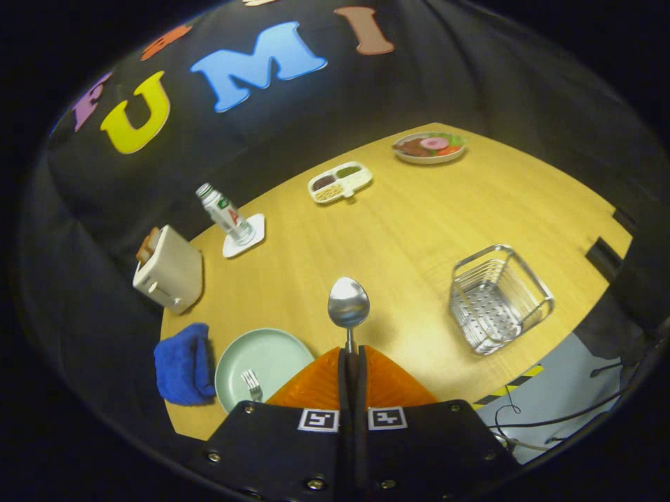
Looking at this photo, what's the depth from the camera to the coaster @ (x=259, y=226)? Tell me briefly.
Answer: Approximately 57.6 centimeters.
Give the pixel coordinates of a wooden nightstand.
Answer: This photo doesn't show any wooden nightstand.
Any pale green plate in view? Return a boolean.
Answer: True
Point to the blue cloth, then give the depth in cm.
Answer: (x=183, y=363), 27.6 centimeters
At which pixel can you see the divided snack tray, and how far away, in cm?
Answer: (x=340, y=182), 56.7 centimeters
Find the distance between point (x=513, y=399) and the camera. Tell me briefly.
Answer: Approximately 52.7 centimeters.
